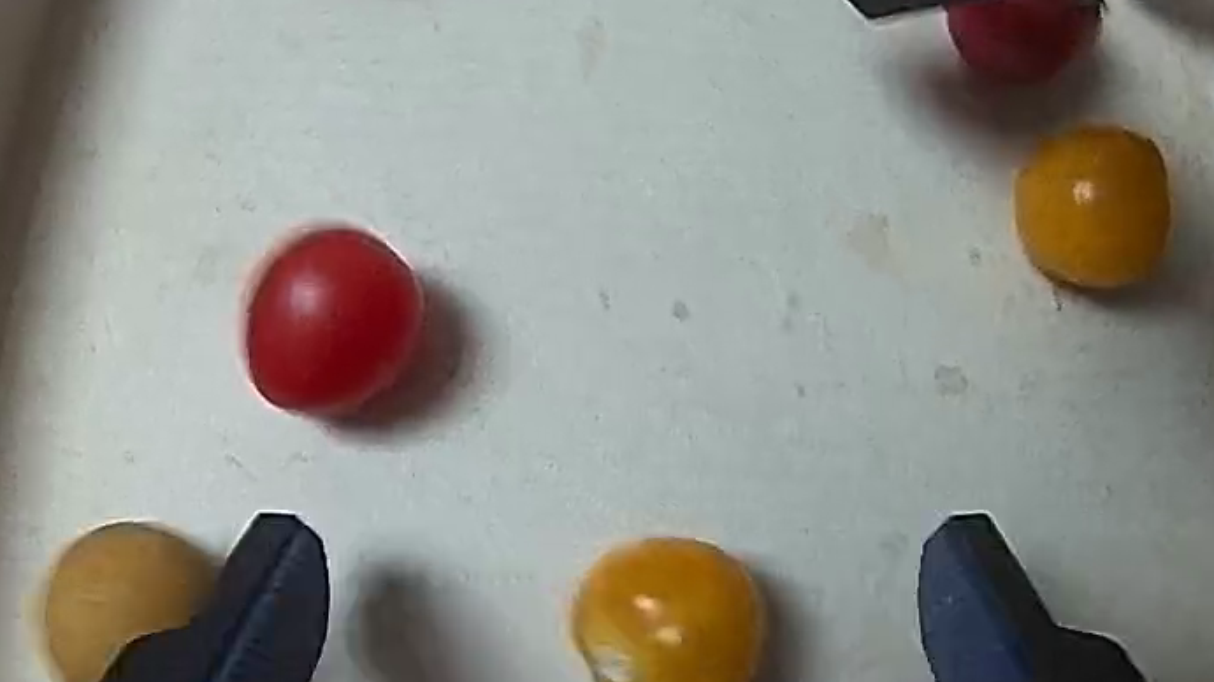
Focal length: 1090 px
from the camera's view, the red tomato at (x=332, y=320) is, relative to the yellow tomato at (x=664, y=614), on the left.
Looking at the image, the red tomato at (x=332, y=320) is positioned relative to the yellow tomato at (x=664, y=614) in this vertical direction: up.
